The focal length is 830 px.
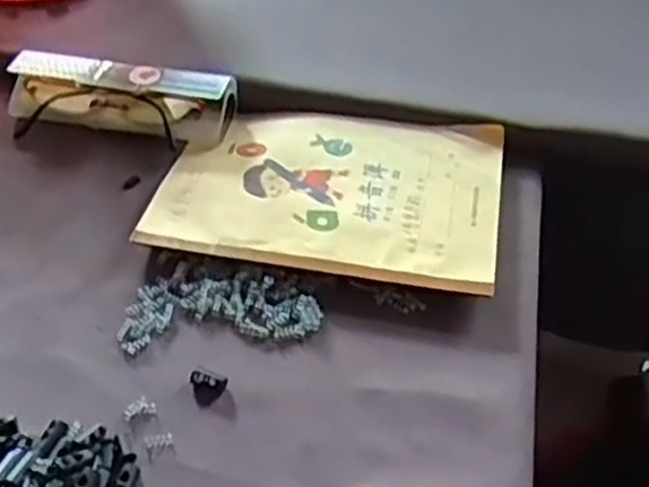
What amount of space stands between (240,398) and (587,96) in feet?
1.713

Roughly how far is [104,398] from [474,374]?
192 millimetres

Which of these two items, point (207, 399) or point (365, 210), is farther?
point (365, 210)

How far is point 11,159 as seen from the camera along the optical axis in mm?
561

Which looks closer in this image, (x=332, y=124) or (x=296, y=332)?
(x=296, y=332)

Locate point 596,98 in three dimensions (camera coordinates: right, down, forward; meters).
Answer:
(0.262, -0.139, 0.800)

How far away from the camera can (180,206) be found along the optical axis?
1.660 feet

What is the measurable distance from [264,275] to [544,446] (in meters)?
0.497

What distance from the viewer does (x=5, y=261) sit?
491 mm

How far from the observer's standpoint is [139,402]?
1.385ft

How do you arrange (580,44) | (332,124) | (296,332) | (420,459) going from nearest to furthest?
(420,459) < (296,332) < (332,124) < (580,44)

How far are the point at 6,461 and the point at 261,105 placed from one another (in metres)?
0.298

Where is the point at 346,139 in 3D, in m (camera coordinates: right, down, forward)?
(0.015, -0.069, 0.550)

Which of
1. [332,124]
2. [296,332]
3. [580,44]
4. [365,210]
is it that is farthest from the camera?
[580,44]

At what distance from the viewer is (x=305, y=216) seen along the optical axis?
50.2cm

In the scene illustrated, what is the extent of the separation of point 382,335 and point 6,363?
201 mm

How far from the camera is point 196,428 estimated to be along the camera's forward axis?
16.31 inches

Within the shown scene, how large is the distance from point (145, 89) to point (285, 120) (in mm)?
96

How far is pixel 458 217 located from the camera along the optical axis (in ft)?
1.649

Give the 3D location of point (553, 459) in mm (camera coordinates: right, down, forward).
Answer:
(233, 220, 853)

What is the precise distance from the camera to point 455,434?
0.416 meters

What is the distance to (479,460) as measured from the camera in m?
0.407

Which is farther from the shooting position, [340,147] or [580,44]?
[580,44]
